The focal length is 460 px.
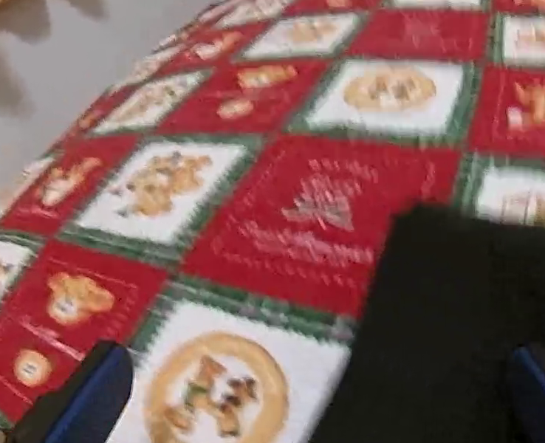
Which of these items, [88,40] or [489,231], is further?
[88,40]

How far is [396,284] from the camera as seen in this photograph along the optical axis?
14.0 cm

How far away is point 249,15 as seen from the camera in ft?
1.455

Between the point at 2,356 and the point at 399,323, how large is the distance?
0.630 feet

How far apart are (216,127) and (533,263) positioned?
0.203 metres

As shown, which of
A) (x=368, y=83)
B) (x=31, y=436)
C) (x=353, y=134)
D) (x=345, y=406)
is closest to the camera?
(x=31, y=436)

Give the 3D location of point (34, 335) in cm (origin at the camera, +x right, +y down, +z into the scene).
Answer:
(-11.9, 5.6, 19.7)

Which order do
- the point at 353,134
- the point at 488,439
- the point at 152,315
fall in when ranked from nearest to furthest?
the point at 488,439, the point at 152,315, the point at 353,134

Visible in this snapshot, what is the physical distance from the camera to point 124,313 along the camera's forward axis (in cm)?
19.0

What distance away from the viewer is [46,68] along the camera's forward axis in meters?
1.050

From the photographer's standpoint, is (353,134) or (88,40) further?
(88,40)

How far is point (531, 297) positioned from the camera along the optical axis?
115mm

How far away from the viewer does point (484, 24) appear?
0.292m

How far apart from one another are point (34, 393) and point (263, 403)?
0.110 metres

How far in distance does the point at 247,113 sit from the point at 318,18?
158mm

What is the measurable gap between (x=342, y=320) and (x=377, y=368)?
36mm

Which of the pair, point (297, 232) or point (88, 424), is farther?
point (297, 232)

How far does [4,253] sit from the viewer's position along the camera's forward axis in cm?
25.7

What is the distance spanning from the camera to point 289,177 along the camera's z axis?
22.0 cm

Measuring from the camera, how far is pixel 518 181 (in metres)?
0.177

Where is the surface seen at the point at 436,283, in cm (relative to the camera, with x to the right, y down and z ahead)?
(5.0, 1.9, 13.2)

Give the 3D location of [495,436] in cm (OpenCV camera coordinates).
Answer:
(5.6, 5.6, 9.6)

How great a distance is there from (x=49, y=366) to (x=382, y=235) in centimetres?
15.9
